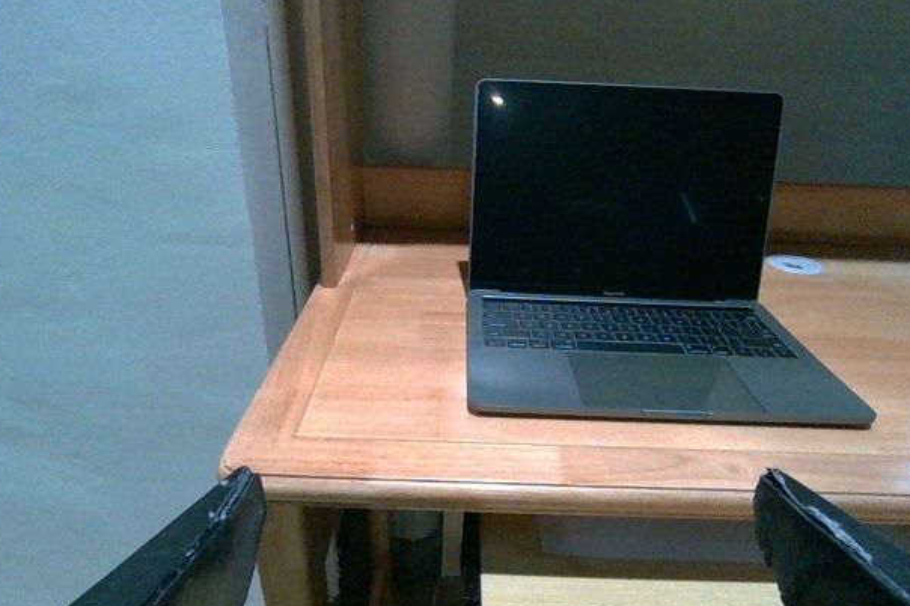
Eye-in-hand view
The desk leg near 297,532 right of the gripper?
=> No
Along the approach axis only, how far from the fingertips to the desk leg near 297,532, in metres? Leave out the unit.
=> 0.219
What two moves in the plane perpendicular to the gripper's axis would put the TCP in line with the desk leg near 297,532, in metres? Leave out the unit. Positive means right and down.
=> [-0.118, 0.231]
